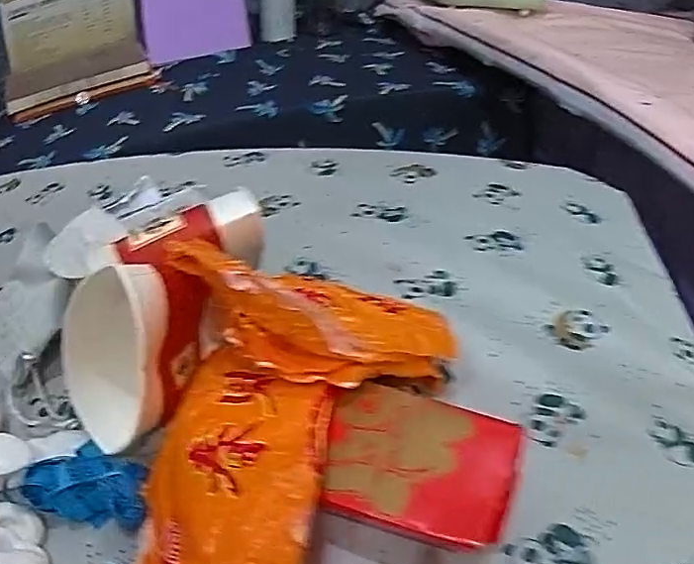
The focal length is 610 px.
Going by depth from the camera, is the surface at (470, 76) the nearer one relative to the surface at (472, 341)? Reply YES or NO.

NO

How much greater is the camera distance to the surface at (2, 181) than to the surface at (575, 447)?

Around 28.3 cm

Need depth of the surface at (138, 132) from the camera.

Around 66.7 cm

